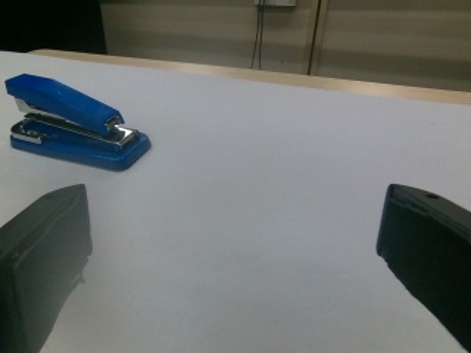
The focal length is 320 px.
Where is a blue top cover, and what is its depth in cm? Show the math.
Pixel: (44, 93)
Edges: (58, 115), (70, 88)
Size in pixels = sqrt((70 - 58)**2 + (115 - 88)**2) = 30 px
True size ~ 2.6 cm
Depth = focal length * true size / size in pixels = 320 * 2.6 / 30 = 27.7 cm
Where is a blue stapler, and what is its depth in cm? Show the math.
Pixel: (71, 128)
Edges: (66, 159), (82, 95)
Size in pixels = sqrt((82 - 66)**2 + (159 - 95)**2) = 66 px
True size ~ 5.6 cm
Depth = focal length * true size / size in pixels = 320 * 5.6 / 66 = 27.2 cm
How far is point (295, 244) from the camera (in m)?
0.191
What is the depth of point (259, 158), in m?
0.267
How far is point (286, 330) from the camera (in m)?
0.151
